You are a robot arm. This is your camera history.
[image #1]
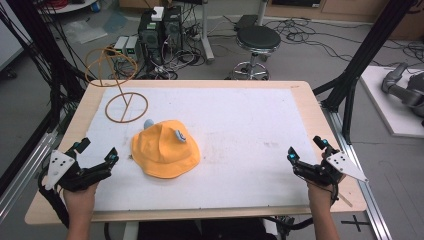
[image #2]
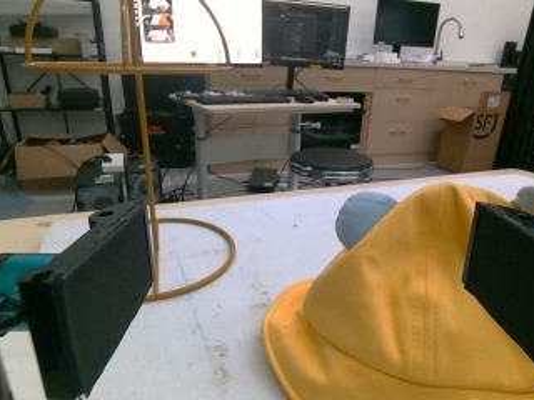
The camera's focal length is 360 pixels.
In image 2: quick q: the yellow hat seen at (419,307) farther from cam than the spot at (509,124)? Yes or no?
No

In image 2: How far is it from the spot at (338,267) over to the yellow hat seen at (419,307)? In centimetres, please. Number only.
5.0

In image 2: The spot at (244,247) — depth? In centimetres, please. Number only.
38.7

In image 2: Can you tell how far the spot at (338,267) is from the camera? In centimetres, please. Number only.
21.7

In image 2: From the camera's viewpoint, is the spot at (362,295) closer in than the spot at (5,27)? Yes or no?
Yes

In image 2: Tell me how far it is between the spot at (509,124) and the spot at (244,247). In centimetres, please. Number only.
138.7

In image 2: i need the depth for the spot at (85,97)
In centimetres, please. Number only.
264.4

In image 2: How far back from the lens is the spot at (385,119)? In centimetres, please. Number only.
298.7

